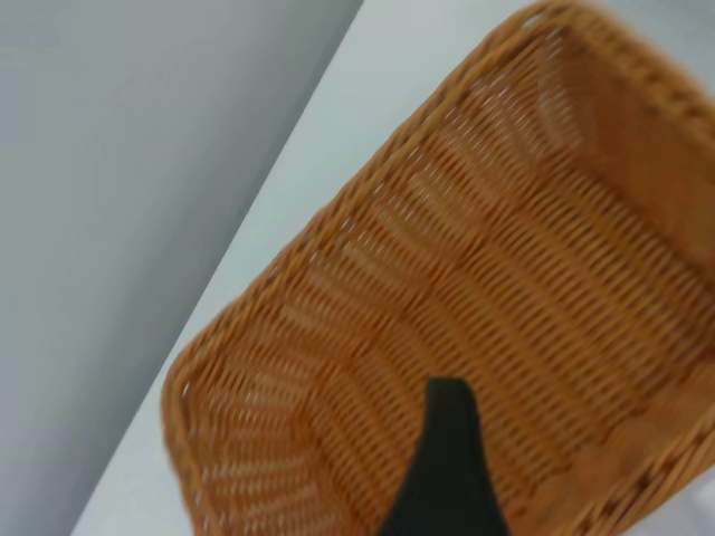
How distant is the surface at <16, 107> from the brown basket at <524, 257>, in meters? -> 0.315m.
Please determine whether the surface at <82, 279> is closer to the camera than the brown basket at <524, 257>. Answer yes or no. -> No.
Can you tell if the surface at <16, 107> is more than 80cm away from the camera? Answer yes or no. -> No.
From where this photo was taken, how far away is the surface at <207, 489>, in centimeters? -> 34.8cm.
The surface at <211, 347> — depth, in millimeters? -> 375mm.
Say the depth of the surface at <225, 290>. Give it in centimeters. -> 50.3cm.
